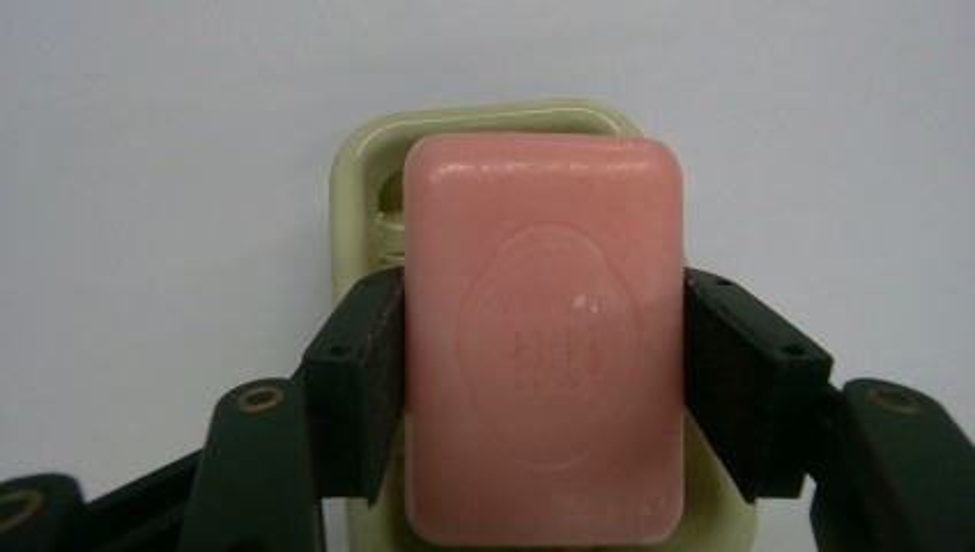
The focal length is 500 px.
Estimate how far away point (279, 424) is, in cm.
6.0
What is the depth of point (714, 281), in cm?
9.0
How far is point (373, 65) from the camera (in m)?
0.18
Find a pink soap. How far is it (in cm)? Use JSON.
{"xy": [546, 249], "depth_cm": 8.3}
